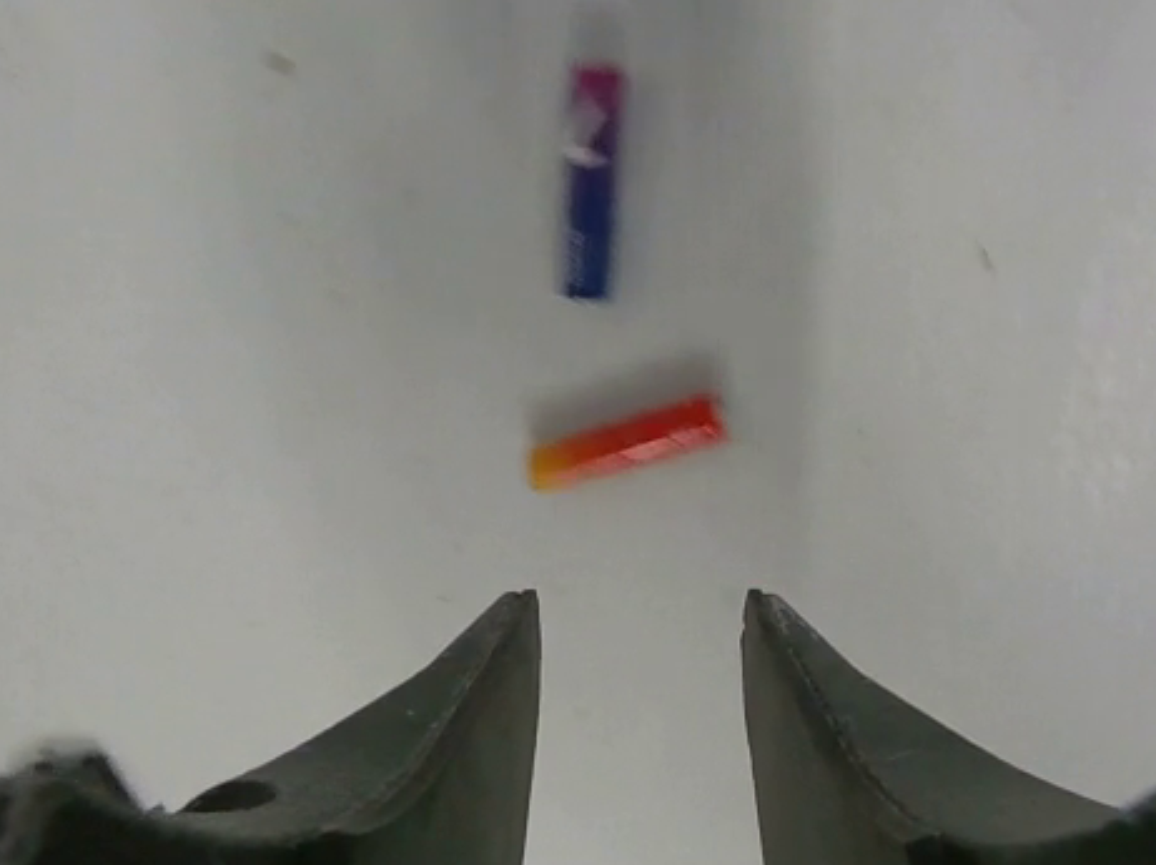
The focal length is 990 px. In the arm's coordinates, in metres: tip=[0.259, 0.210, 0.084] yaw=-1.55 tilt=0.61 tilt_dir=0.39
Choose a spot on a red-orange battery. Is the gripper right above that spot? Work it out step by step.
Red-orange battery: at (690, 424)
Going straight down, the gripper lands at: (720, 485)
Offset right in the image ≈ -0.005 m
Offset up in the image ≈ 0.015 m
Image right, in the arm's axes = (cos(yaw), sin(yaw)) = (cos(-1.55), sin(-1.55)) = (0.021, -1.000)
Image up, in the arm's axes = (-sin(yaw), cos(yaw)) = (1.000, 0.021)
Move = offset right · image right + offset up · image up = -0.005 · (0.021, -1.000) + 0.015 · (1.000, 0.021) = (0.015, 0.005) m
New position = tip + move = (0.259, 0.210) + (0.015, 0.005) = (0.274, 0.215) m
Distance to move = √(0.015² + 0.005²) = 0.016 m
Lined up (within 0.02 m)? 0.016 < 0.02, so yes
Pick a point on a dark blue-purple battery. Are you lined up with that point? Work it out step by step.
Dark blue-purple battery: at (595, 83)
Going straight down, the gripper lands at: (720, 485)
Offset right in the image ≈ -0.021 m
Offset up in the image ≈ 0.079 m
Image right, in the arm's axes = (cos(yaw), sin(yaw)) = (cos(-1.55), sin(-1.55)) = (0.021, -1.000)
Image up, in the arm's axes = (-sin(yaw), cos(yaw)) = (1.000, 0.021)
Move = offset right · image right + offset up · image up = -0.021 · (0.021, -1.000) + 0.079 · (1.000, 0.021) = (0.079, 0.023) m
New position = tip + move = (0.259, 0.210) + (0.079, 0.023) = (0.338, 0.233) m
Distance to move = √(0.079² + 0.023²) = 0.082 m
Lined up (within 0.02 m)? 0.082 ≥ 0.02, so no
